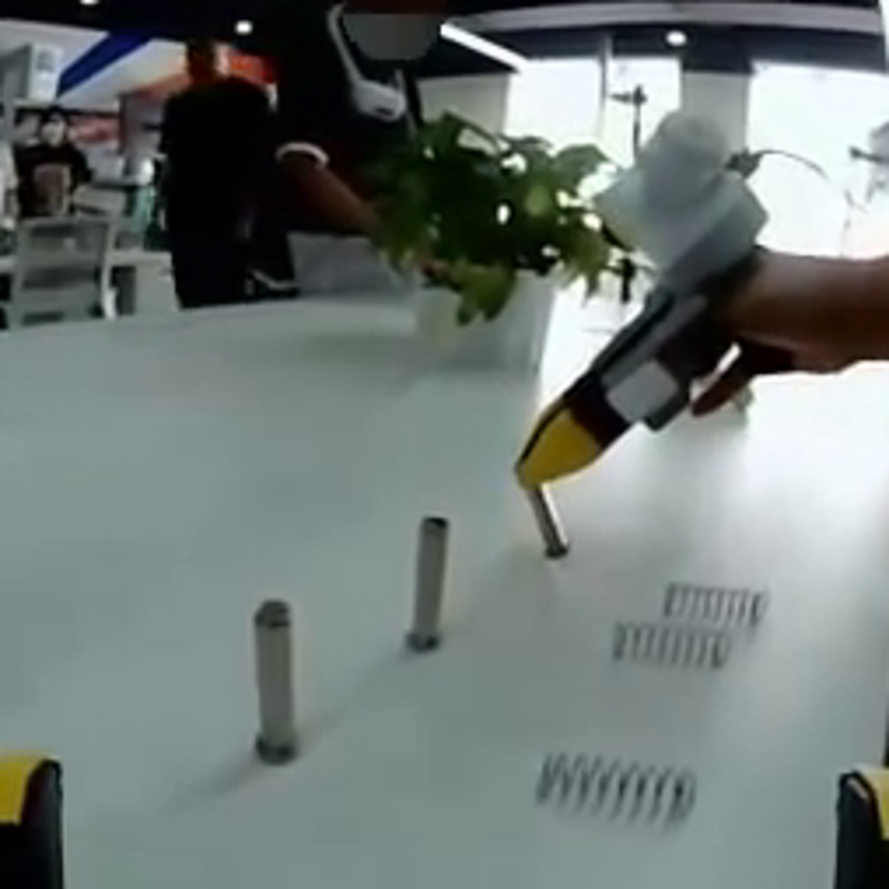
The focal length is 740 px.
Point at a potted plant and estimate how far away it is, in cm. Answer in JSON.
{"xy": [488, 215], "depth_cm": 86.0}
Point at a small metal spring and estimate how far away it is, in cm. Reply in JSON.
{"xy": [603, 789], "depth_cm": 22.8}
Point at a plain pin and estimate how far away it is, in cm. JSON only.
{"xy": [425, 635], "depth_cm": 30.2}
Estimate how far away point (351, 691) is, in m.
0.273
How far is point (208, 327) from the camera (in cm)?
113.8
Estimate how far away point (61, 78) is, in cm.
406.9
